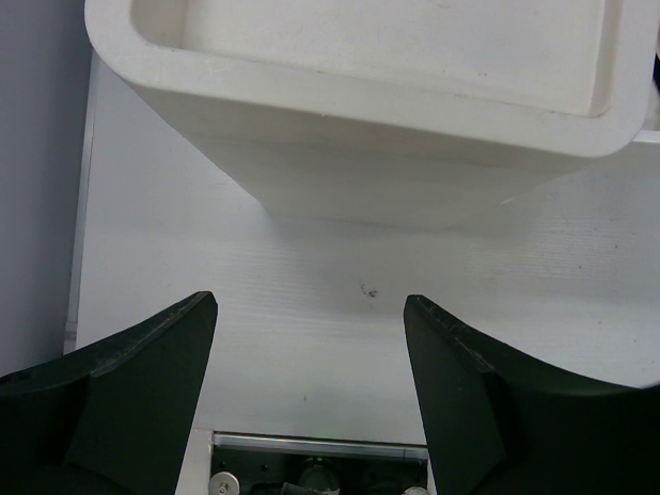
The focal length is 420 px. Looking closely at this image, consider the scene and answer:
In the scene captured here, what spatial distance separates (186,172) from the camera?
0.40 meters

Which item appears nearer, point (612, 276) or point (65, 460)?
point (65, 460)

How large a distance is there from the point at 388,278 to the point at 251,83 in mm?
280

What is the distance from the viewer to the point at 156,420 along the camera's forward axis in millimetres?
97

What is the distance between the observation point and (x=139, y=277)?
0.40 m

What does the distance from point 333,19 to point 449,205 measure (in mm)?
135

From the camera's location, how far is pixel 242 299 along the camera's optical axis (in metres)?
0.39

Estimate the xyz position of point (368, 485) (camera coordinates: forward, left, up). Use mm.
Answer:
(382, -36, -222)

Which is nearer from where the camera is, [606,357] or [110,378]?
[110,378]

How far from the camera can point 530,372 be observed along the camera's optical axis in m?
0.08

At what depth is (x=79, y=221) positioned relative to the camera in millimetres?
410

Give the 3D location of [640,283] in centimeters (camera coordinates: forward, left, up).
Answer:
(38.4, -28.6, -3.3)

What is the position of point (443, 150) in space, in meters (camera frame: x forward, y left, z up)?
(0.158, -0.043, 0.036)

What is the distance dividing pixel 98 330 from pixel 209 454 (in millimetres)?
159

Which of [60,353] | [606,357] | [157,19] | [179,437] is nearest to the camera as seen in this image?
[179,437]

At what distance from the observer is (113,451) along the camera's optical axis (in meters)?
0.08

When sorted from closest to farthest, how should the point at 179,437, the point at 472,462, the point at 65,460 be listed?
the point at 65,460
the point at 472,462
the point at 179,437

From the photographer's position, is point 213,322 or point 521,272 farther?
point 521,272

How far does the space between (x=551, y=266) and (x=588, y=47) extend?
10.62 inches

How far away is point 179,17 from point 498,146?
126 millimetres

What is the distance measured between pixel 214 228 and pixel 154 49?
27.6 cm

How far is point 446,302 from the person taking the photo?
0.39 metres

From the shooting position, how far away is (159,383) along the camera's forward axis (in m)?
0.10
